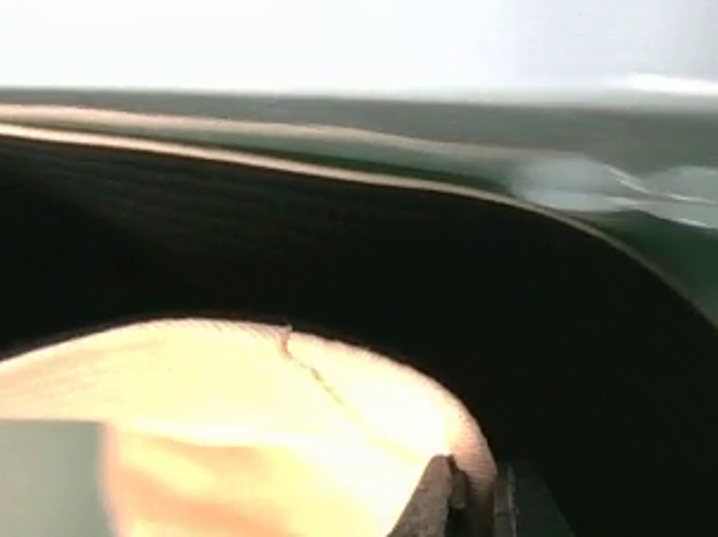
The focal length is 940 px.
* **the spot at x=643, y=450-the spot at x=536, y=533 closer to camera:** The spot at x=536, y=533.
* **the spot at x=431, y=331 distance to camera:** 0.185 metres.
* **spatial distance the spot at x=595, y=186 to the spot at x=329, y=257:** 0.063 metres.
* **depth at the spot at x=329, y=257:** 0.195 metres.
